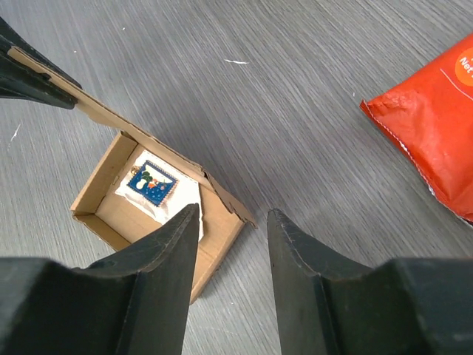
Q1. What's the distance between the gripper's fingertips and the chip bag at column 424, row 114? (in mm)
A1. Approx. 147 mm.

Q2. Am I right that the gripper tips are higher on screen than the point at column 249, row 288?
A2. Yes.

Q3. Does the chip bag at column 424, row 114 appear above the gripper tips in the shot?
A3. Yes.

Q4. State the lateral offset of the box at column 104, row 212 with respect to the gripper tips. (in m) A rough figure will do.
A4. 0.12 m to the left.

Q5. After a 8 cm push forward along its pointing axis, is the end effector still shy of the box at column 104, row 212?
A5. No.

